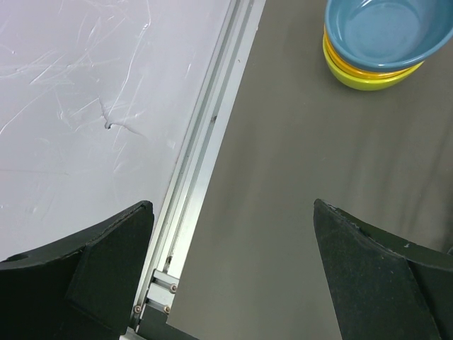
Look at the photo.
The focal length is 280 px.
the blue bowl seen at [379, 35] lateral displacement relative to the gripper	0.156 metres right
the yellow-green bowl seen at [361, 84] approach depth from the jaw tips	0.188 metres
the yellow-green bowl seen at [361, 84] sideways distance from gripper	0.142 metres right
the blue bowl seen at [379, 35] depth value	0.291 metres
